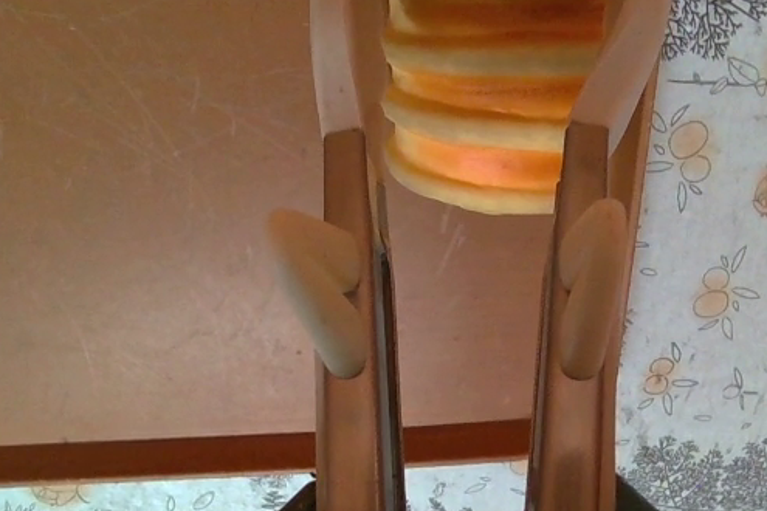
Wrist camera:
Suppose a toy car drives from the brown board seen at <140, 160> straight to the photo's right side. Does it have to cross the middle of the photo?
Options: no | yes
yes
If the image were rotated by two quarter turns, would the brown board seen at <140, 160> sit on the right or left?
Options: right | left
right
